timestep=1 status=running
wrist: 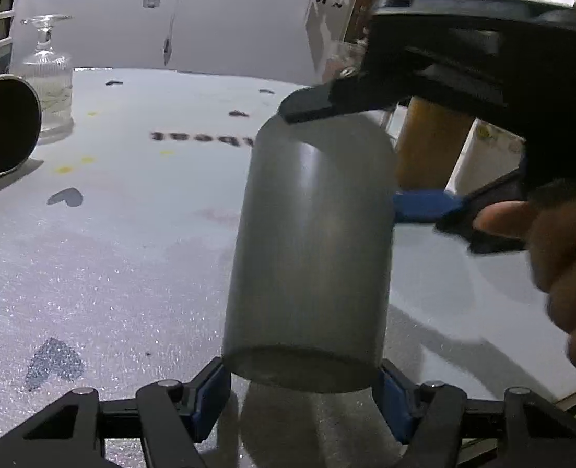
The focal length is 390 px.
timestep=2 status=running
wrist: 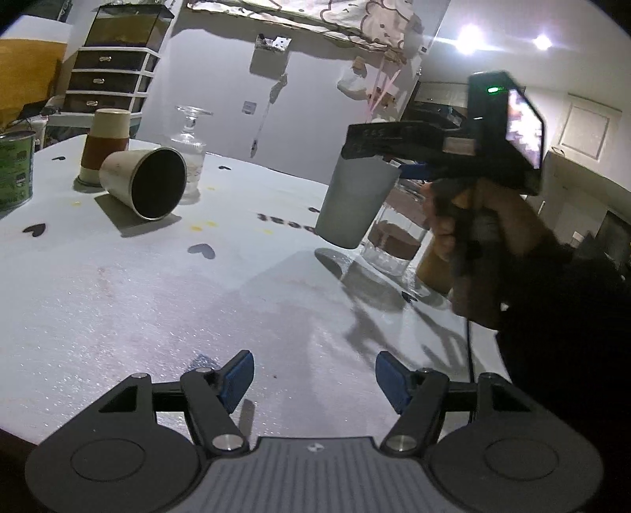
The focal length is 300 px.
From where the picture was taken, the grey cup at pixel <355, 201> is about 33 centimeters away.
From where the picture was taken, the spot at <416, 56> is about 99 centimeters away.
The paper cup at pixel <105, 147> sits 28 centimeters from the camera.
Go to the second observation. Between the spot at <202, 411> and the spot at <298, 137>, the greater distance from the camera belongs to the spot at <298, 137>.
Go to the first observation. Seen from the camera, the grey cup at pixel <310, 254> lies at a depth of 12 centimeters.
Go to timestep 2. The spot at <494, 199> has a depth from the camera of 19 centimeters.
